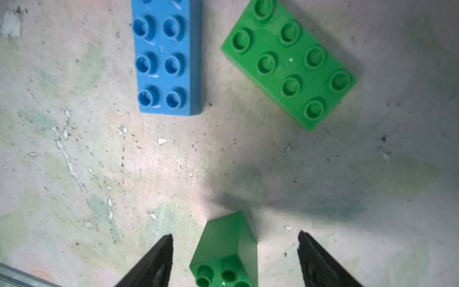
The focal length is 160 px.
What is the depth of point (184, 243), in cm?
13.8
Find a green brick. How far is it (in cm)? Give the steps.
Position in the image: (270, 46)
Endpoints: (240, 17), (333, 107)
Size in pixels = sqrt((333 - 240)^2 + (107 - 17)^2) = 129 px
Real size ≈ 6.3 cm
Distance from the camera = focal length * real size / size in pixels = 160 * 6.3 / 129 = 7.8 cm
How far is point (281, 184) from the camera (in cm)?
11.6
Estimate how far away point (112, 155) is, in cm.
12.9
